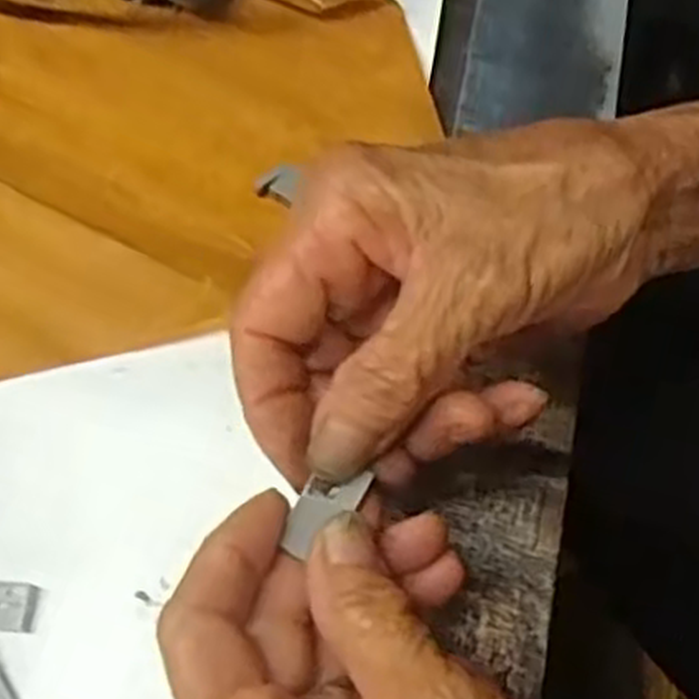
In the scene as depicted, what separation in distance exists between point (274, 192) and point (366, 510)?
0.133 metres

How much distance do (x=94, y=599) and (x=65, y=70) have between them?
0.198 meters

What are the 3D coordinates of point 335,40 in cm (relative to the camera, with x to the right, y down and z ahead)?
(-0.5, -10.9, 36.6)

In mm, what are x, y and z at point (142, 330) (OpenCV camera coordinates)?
(-64, -6, 310)

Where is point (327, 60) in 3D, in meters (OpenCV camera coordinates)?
(-0.008, -0.101, 0.363)

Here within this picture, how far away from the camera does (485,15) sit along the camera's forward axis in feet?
1.192

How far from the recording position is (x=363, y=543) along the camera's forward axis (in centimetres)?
22.2

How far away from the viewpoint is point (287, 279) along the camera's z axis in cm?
23.8

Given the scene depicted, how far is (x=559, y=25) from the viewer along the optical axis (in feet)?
1.182

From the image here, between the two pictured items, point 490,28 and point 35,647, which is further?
point 490,28

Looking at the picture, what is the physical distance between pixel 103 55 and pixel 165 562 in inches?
7.70

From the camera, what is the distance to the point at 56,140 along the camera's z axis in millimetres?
354

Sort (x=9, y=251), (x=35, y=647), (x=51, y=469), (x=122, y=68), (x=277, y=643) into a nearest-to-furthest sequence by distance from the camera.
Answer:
(x=277, y=643)
(x=35, y=647)
(x=51, y=469)
(x=9, y=251)
(x=122, y=68)

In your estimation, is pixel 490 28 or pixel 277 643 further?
pixel 490 28

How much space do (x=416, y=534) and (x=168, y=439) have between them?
0.091 meters

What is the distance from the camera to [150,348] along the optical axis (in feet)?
1.007

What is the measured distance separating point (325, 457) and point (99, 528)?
85 mm

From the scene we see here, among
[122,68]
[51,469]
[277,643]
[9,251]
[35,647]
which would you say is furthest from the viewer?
[122,68]

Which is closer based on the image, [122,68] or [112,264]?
[112,264]

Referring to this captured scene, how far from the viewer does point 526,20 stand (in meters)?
0.360

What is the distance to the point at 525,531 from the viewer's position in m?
0.278

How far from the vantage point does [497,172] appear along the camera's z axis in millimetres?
227

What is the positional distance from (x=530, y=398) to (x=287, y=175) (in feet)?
0.452
